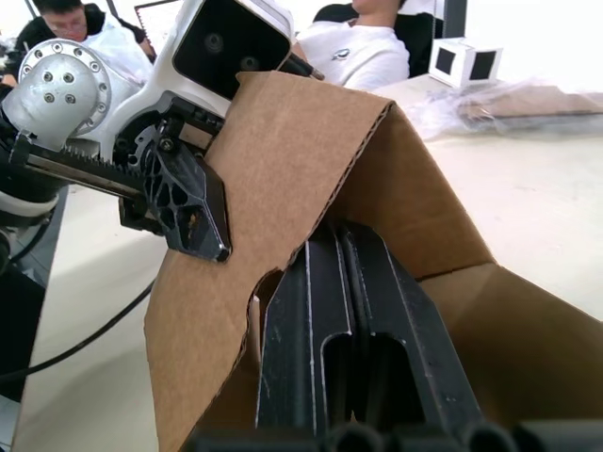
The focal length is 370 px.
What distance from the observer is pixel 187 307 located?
0.109 meters

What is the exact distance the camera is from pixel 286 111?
10.4 cm

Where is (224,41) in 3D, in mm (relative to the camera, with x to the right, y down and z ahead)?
(-32, -79, 160)

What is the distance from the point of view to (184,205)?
11.3 cm

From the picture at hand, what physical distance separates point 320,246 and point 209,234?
0.105 ft

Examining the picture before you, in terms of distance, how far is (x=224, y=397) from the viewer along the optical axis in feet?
0.271

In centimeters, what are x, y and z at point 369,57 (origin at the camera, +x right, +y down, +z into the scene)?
(20.7, -49.0, 109.4)

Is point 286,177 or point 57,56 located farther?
point 57,56

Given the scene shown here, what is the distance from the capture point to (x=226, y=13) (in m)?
0.152

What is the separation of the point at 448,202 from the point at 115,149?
0.146m

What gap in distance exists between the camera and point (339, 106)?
84 mm

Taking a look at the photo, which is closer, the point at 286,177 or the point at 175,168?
the point at 286,177

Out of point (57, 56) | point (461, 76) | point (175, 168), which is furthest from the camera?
point (461, 76)

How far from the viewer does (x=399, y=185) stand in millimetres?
96

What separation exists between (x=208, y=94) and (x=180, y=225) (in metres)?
0.088

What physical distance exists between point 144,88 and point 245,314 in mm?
135

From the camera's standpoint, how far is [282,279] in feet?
0.271

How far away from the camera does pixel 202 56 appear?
162mm

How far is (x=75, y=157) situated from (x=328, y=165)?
0.391 ft

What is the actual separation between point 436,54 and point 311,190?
86.1 cm

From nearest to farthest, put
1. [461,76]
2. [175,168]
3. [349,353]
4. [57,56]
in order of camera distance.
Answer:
1. [349,353]
2. [175,168]
3. [57,56]
4. [461,76]

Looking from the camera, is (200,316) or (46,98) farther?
(46,98)

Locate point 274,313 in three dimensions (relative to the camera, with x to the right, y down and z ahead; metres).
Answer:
(-0.005, 0.016, 0.069)
